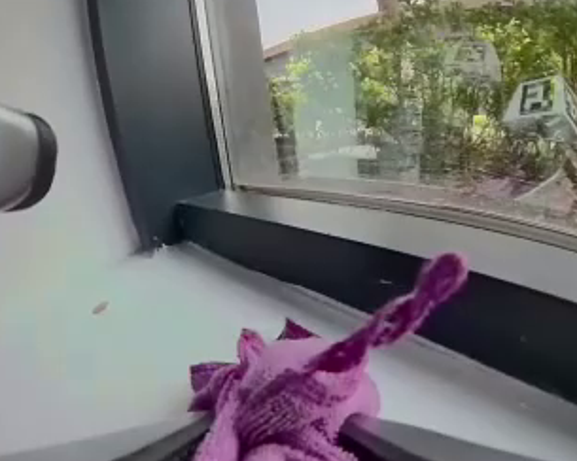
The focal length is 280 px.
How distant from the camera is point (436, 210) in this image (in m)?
0.20

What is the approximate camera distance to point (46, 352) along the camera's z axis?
172 millimetres

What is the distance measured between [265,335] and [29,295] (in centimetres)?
30.1

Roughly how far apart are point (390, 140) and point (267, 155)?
15.4 centimetres

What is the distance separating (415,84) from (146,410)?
288mm

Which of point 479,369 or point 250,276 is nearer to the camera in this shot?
point 479,369

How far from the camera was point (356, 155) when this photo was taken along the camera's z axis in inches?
10.30

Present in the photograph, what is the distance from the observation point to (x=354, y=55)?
0.23 m

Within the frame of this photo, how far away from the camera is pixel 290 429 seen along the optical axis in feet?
0.22

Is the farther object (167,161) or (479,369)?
(167,161)

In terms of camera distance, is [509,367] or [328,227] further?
[328,227]

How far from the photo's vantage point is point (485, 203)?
0.19m

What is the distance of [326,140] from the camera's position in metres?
0.28

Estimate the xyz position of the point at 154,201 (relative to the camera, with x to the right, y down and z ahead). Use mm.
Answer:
(-155, -37, 313)

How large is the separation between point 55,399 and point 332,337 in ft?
0.61

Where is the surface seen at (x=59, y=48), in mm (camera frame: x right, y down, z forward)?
(-247, -211, 240)

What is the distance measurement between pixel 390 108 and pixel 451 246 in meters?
0.14

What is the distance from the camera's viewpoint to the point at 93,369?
15.5 cm

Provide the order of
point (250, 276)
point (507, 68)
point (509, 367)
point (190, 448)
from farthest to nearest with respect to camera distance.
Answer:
point (250, 276) → point (507, 68) → point (509, 367) → point (190, 448)

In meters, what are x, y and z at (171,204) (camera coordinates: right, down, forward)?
(-0.141, -0.033, 0.329)

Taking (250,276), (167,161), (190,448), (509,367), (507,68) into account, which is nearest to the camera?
(190,448)

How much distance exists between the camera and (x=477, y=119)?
7.13 inches

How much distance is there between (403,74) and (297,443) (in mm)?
251
